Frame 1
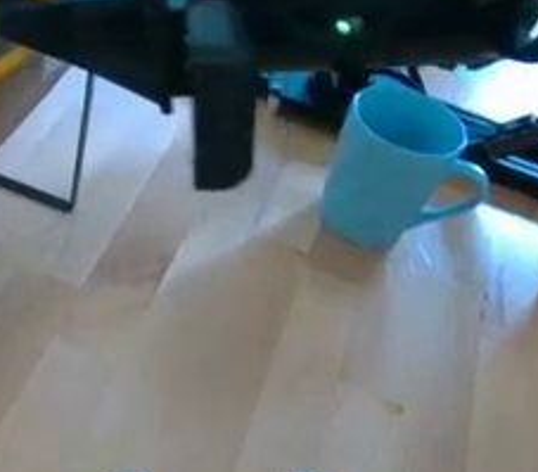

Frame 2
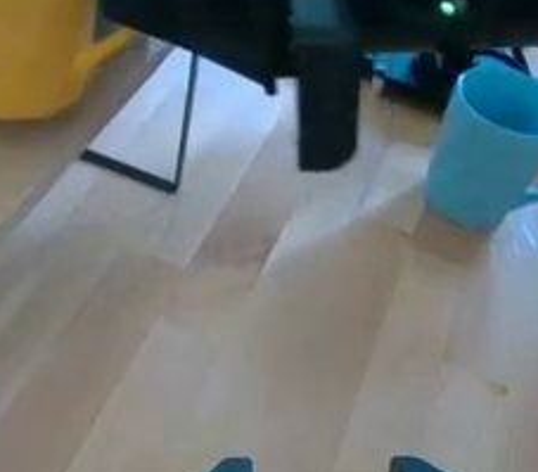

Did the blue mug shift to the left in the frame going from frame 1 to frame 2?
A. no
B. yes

A

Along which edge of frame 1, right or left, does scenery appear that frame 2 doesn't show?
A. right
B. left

A

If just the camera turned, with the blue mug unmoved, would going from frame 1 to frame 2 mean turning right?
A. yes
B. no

B

